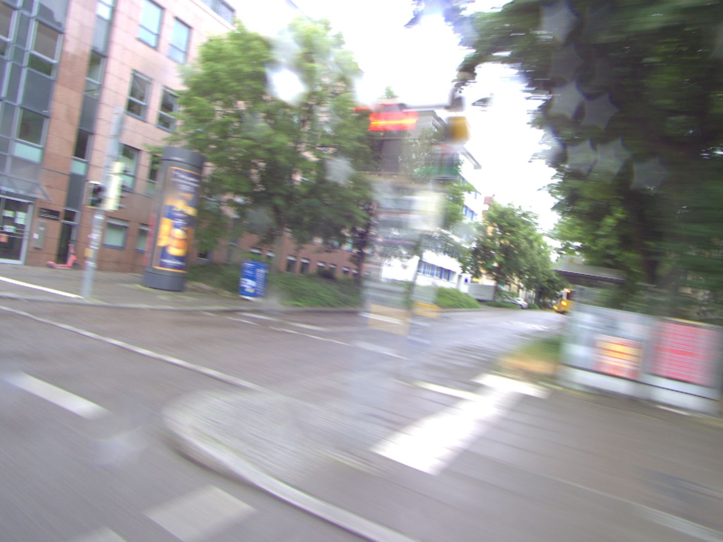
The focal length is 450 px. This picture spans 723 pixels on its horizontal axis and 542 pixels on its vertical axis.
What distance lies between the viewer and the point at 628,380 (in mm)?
7240

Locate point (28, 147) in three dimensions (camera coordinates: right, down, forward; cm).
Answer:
(-1301, -463, 1829)

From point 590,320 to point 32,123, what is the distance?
23.4 metres

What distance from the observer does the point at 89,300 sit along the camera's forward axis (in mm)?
11151

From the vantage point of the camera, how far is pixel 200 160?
53.2 ft

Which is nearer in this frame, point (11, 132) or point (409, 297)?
point (11, 132)

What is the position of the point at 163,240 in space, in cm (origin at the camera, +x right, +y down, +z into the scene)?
(-680, -102, 1577)

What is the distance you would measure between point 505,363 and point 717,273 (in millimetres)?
3727

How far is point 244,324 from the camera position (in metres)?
10.8

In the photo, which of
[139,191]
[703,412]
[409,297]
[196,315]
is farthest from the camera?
[409,297]

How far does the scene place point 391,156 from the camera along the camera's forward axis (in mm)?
3374

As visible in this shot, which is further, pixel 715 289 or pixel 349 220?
pixel 349 220

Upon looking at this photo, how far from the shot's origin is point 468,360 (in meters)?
9.17

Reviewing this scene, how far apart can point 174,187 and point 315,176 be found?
669cm

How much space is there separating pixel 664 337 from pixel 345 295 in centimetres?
1413

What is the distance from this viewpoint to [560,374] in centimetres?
768

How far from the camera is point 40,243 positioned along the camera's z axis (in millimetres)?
18711

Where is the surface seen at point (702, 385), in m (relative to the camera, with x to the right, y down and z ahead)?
(5.36, 1.72, 6.70)

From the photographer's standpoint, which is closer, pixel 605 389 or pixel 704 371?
pixel 704 371

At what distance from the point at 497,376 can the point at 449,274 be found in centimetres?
5230

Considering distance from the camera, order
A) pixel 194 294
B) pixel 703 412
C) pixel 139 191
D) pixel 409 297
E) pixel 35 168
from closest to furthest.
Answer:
pixel 703 412 → pixel 194 294 → pixel 35 168 → pixel 139 191 → pixel 409 297

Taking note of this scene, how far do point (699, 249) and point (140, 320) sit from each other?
33.8 feet

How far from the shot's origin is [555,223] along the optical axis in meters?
32.3
